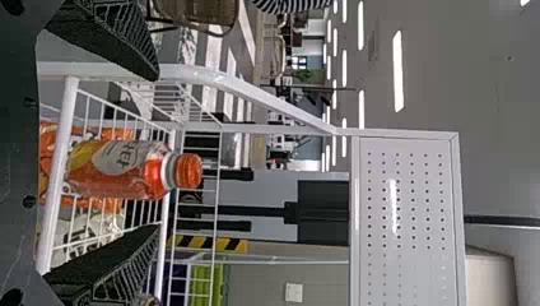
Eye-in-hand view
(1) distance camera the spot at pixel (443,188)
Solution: 48.1 centimeters
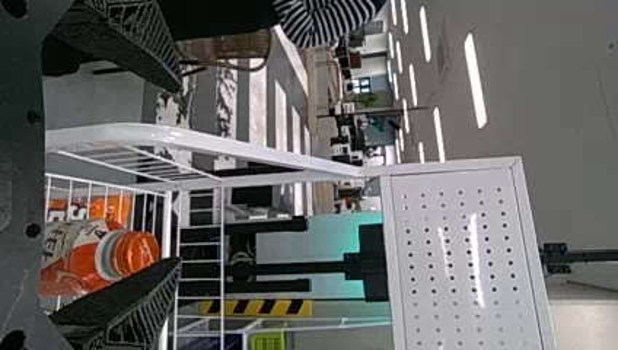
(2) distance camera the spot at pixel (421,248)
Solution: 42.6 centimeters
